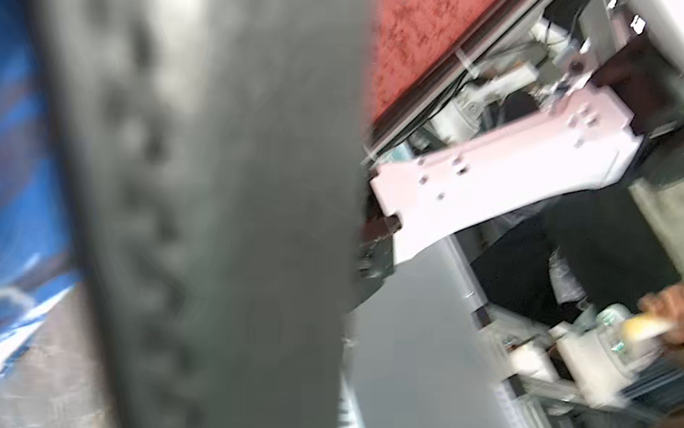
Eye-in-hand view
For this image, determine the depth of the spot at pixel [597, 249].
about 1151 millimetres
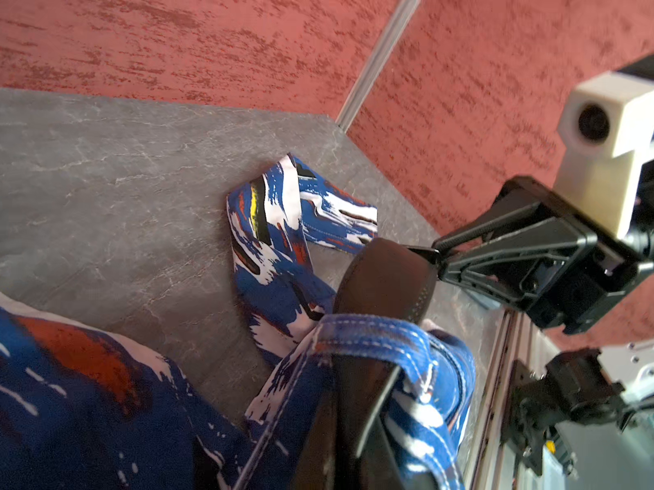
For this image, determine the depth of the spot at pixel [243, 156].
about 524 millimetres
